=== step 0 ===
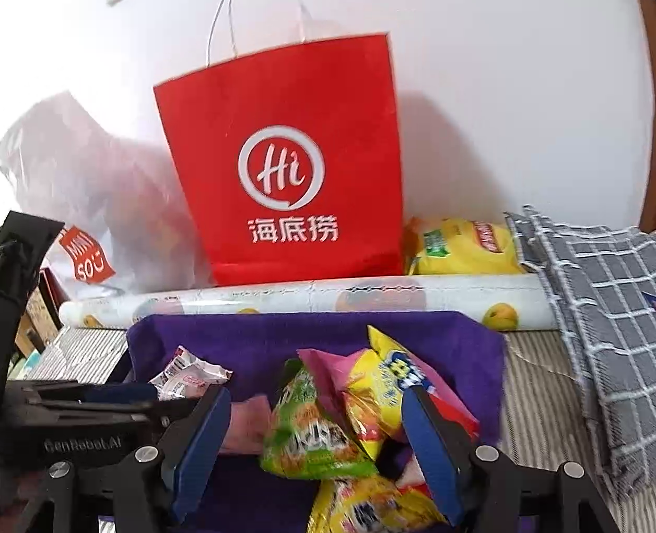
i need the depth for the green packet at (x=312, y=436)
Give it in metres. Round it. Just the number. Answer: 0.17
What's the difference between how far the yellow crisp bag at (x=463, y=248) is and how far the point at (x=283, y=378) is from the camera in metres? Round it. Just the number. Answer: 0.14
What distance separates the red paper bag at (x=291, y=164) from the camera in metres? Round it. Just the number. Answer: 0.29
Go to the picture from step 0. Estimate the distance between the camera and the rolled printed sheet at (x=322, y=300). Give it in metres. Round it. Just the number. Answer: 0.30
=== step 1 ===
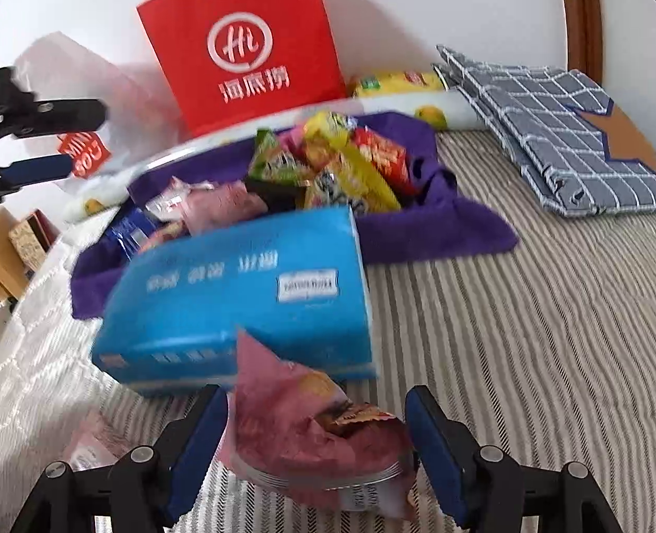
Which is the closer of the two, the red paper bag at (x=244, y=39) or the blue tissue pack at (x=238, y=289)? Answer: blue tissue pack
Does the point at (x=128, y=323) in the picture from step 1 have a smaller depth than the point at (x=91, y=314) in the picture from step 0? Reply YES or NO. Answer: YES.
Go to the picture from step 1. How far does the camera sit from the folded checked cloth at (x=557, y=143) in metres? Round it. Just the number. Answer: 0.25
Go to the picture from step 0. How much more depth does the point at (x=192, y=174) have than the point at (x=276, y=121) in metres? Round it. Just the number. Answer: 0.04
